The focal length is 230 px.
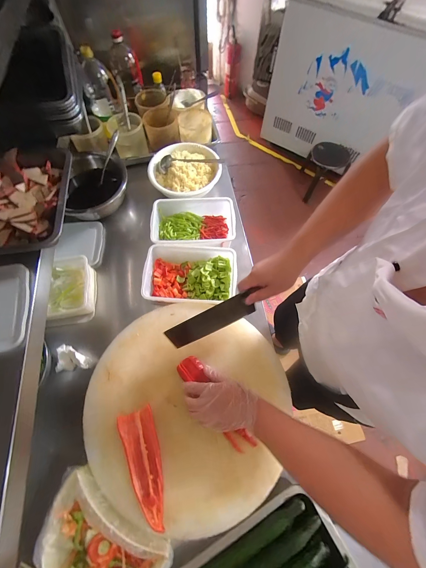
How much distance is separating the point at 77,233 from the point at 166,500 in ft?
2.54

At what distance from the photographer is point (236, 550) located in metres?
0.43

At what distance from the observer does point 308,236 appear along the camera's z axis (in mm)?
433

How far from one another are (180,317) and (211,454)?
311mm

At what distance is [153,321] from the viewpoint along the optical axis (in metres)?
0.59

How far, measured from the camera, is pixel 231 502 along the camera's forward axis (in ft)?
1.42

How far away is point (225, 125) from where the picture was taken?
2.21m

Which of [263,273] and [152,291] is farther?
[152,291]

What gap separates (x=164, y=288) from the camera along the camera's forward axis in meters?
0.68

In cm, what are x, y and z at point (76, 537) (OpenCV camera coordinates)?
(-28.5, 52.7, 44.6)

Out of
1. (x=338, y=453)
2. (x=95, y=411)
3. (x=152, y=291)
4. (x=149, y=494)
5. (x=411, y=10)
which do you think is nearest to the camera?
(x=338, y=453)

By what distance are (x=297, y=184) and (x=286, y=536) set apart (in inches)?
84.26

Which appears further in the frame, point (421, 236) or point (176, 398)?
point (176, 398)

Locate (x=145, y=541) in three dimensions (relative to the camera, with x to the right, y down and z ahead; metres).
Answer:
(-0.129, 0.487, 0.410)

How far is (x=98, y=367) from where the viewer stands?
1.735 feet

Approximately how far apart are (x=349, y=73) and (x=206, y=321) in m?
1.91

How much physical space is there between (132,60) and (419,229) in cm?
105.9

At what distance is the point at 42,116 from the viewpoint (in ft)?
1.77

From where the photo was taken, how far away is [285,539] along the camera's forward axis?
16.72 inches

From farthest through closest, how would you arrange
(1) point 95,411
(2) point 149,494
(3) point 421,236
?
(1) point 95,411 → (2) point 149,494 → (3) point 421,236

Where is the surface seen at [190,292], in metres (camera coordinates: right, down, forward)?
(-0.071, 0.027, 0.678)

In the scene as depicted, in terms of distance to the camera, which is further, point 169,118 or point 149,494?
point 169,118

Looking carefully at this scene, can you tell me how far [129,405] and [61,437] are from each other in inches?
9.25
